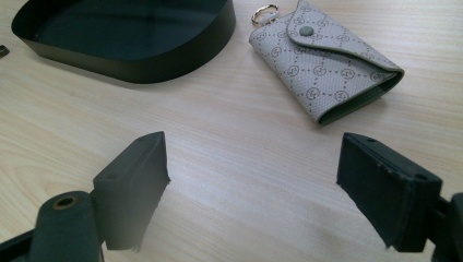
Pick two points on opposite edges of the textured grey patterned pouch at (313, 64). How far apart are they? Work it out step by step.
Physical size ≈ 6.0 cm
Edge pixels: (287, 87), (351, 33)
Apparent size = √((351 − 287)² + (87 − 33)²) = 84 px
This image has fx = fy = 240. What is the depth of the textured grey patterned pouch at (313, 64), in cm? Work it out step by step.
Distance from the camera = focal length × physical size / apparent size = 240 × 6.0 / 84 = 17.1 cm
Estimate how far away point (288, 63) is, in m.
0.17
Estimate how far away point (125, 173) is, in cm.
6.7
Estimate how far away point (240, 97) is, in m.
0.19
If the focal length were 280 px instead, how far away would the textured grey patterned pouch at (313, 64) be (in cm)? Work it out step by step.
Distance from the camera = focal length × physical size / apparent size = 280 × 6.0 / 84 = 20.0 cm
